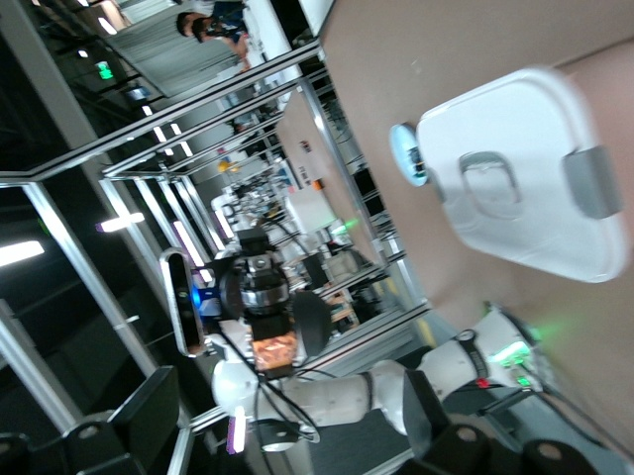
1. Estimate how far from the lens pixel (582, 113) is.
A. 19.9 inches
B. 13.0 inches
B
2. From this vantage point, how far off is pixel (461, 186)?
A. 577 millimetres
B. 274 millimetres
A
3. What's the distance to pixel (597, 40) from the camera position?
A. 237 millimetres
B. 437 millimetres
B
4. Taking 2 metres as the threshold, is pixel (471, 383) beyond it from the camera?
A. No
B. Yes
A
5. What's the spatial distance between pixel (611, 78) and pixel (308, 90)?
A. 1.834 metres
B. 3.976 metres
A
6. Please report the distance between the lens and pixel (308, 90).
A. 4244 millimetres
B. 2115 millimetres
B
